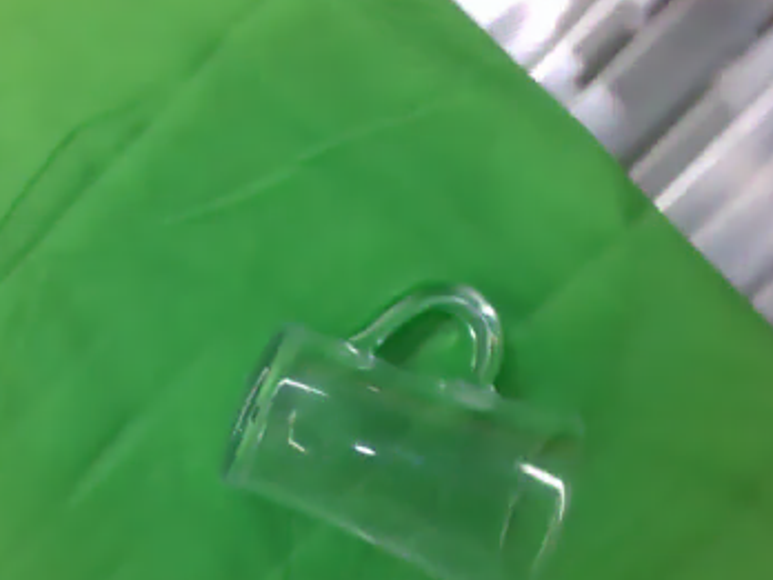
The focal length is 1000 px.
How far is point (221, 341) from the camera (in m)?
0.450
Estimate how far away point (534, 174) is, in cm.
43.7
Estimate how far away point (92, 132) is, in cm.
43.8
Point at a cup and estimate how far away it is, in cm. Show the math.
Pixel: (392, 450)
Endpoints: (269, 346), (566, 491)
Size in pixels = sqrt((566 - 269)**2 + (491 - 346)**2) = 331 px
Actual size ~ 15.1 cm
Distance from the camera = focal length * actual size / size in pixels = 1000 * 15.1 / 331 = 45.6 cm
